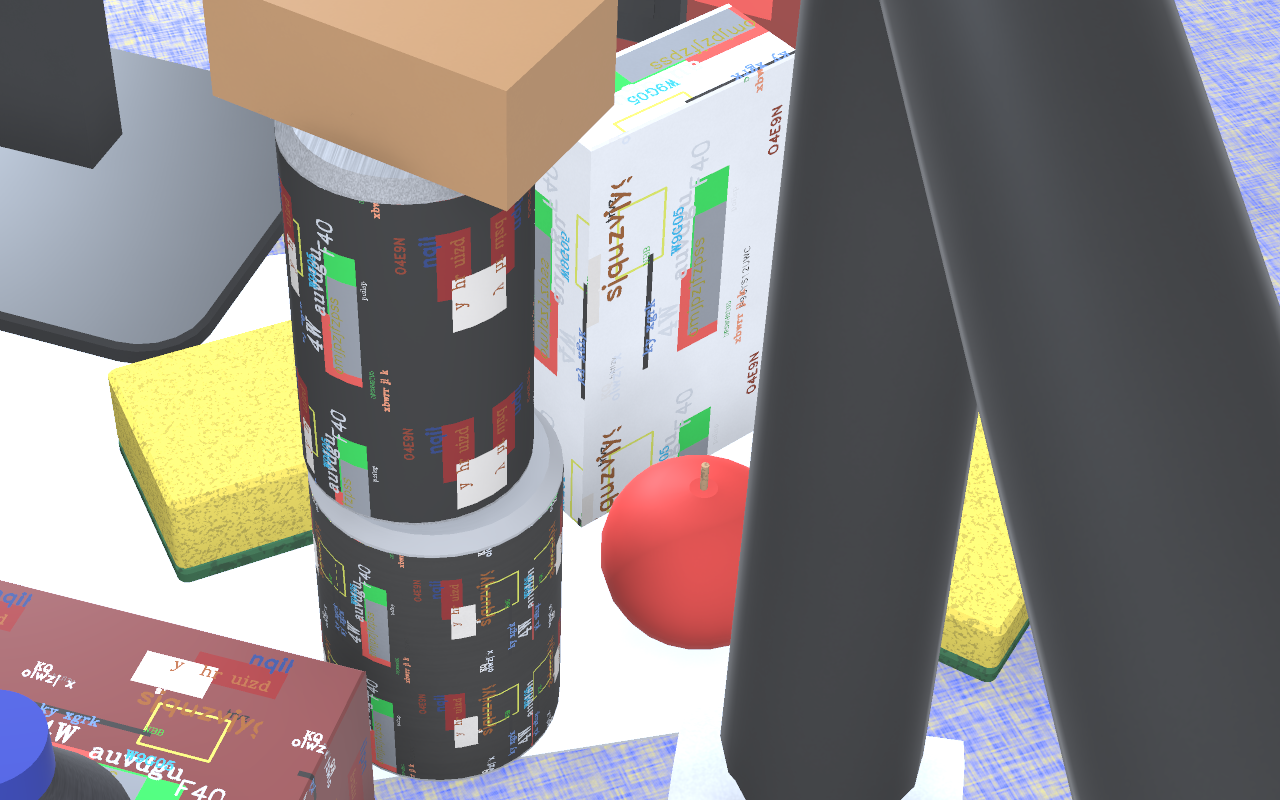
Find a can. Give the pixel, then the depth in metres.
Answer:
(450, 622), 0.668 metres

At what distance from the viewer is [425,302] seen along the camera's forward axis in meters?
0.59

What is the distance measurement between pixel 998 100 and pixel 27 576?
51.8 centimetres

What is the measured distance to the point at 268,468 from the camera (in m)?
0.77

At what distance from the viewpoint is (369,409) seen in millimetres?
617

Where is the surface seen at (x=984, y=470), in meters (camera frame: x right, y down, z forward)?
(0.118, 0.024, 0.795)

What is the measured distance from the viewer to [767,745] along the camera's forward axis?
0.49 meters

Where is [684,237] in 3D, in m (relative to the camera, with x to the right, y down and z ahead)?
(0.014, -0.052, 0.747)

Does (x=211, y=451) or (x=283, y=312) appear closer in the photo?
(x=211, y=451)

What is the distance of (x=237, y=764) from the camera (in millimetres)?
644

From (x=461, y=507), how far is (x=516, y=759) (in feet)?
0.38

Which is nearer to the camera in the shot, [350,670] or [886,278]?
[886,278]

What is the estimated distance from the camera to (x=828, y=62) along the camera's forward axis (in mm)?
424

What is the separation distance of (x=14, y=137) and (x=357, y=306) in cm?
38.7

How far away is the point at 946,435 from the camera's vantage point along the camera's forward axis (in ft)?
1.49

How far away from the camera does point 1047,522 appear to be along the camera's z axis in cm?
30.7

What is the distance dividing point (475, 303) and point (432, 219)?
3.3cm

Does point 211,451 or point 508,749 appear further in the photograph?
point 211,451
